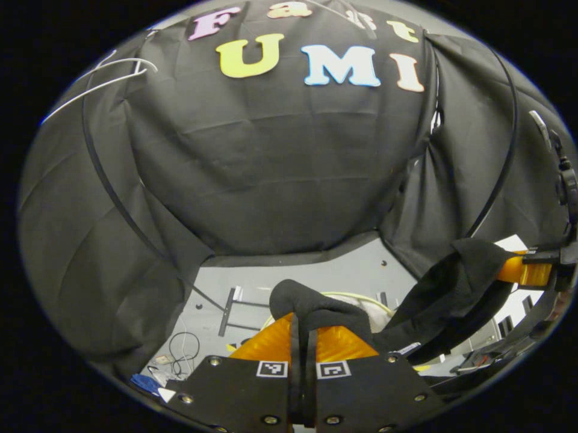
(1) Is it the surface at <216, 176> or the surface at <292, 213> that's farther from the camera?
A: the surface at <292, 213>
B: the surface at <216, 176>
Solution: A: the surface at <292, 213>
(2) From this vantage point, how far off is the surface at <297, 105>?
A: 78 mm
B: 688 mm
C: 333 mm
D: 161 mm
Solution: B: 688 mm
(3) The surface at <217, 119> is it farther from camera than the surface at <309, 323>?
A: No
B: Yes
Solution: B: Yes
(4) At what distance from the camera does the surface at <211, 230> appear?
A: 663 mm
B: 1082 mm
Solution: B: 1082 mm
